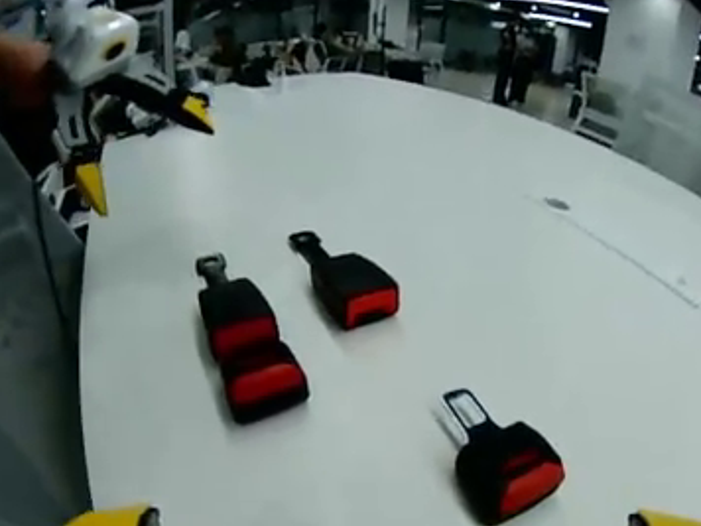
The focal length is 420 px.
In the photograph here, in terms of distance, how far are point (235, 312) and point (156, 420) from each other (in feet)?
0.300

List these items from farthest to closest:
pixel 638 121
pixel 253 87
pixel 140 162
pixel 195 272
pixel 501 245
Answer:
pixel 253 87 → pixel 638 121 → pixel 140 162 → pixel 501 245 → pixel 195 272

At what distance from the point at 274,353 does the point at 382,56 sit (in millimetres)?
5678

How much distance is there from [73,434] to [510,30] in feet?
20.797

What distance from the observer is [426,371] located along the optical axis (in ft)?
0.917

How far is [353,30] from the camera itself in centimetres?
569.7

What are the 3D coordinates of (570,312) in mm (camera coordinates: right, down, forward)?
(201, 39, 343)

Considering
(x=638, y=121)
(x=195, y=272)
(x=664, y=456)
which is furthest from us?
(x=638, y=121)

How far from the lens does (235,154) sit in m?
0.701

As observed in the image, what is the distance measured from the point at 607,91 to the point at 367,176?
9.012 ft

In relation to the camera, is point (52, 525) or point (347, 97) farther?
point (347, 97)

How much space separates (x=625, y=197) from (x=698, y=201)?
0.336 m

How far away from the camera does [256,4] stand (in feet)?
16.838

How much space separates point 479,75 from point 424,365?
6406mm

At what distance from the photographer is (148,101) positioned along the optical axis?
0.353 m

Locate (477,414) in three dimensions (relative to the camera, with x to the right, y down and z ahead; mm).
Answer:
(80, 94, 240)

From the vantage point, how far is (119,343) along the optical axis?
293 mm

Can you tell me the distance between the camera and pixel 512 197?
0.571 meters

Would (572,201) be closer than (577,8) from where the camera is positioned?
Yes

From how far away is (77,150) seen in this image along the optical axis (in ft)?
1.044

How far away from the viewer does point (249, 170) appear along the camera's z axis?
24.59 inches

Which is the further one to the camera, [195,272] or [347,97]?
[347,97]

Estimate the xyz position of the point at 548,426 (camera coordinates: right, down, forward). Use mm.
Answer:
(130, 104, 236)
